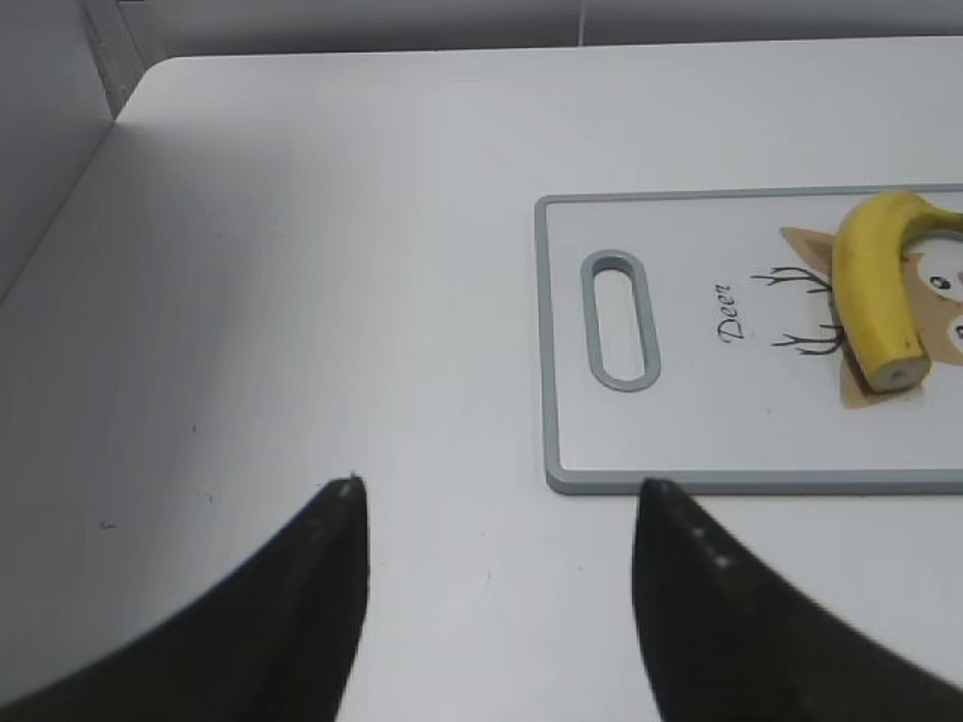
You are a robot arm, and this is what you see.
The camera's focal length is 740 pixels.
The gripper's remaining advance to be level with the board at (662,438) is 25 cm.
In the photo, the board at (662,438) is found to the right of the gripper.
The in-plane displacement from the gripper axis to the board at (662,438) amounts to 9 cm right and 12 cm down.
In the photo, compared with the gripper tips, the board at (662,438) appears higher.
